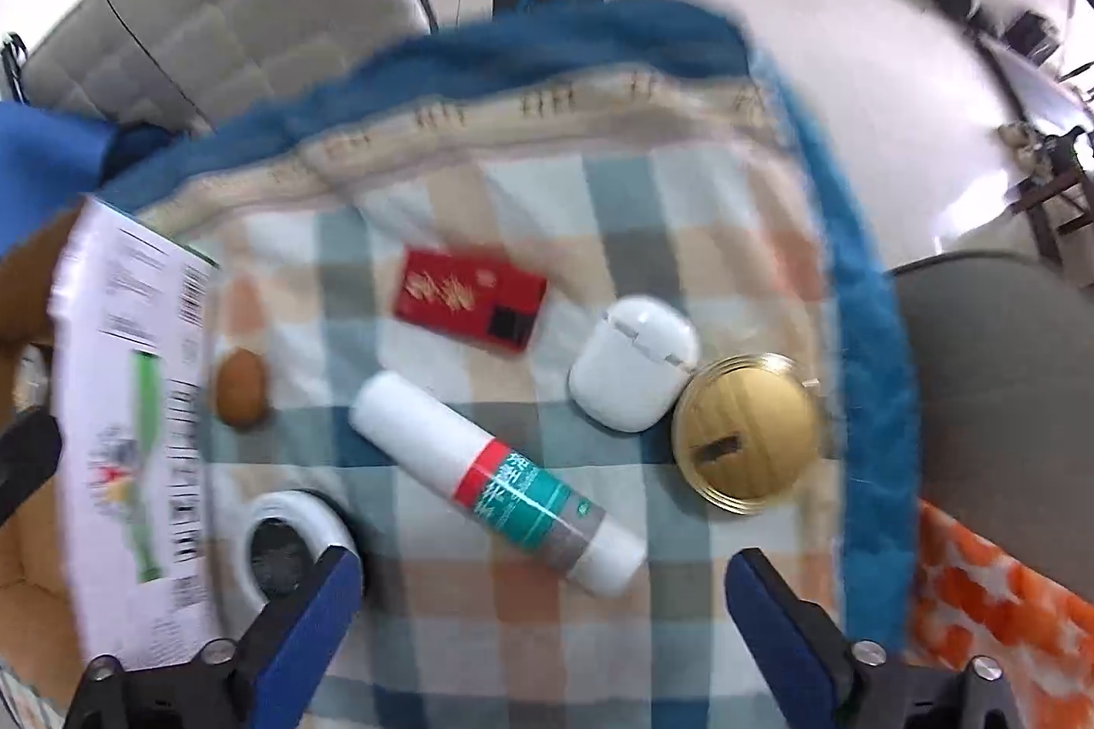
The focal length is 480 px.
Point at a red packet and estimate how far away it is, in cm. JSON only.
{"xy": [467, 299], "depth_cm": 19.7}
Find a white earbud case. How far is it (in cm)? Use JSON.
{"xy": [636, 362], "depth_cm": 17.7}
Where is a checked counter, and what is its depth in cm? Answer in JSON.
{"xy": [547, 705], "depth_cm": 19.6}
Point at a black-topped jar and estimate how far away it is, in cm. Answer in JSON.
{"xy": [293, 546], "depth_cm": 19.2}
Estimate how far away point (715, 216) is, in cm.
16.9
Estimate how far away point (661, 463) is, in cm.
19.7
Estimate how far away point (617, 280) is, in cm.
18.4
